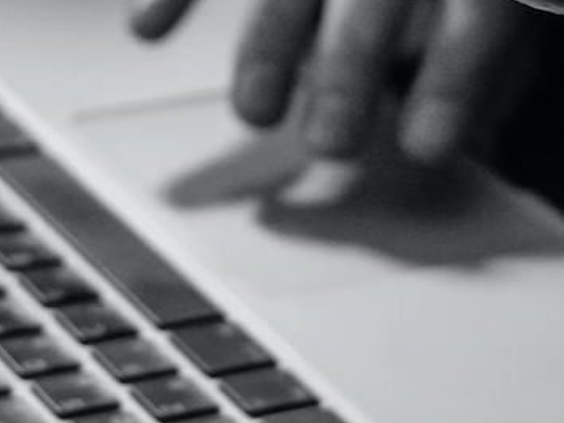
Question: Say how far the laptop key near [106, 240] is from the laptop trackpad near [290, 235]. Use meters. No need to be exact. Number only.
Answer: 0.05

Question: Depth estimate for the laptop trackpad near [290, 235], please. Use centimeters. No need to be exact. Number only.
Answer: 75

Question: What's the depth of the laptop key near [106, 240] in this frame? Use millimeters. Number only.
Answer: 735

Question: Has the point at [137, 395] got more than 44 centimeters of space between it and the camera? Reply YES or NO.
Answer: YES.

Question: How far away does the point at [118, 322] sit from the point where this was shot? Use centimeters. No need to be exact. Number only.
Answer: 70

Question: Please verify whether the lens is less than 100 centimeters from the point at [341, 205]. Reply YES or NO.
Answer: YES.

